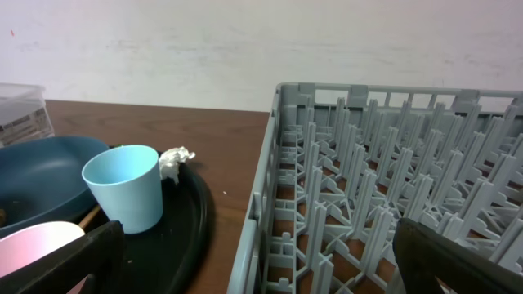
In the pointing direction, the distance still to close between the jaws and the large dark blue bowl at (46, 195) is 22.9 cm.
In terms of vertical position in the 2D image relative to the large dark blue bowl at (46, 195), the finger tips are further down.
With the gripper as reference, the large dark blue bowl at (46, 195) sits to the left.
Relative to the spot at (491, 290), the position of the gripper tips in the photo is higher.
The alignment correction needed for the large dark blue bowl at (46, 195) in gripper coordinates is 29.7 cm left and 14.3 cm down.
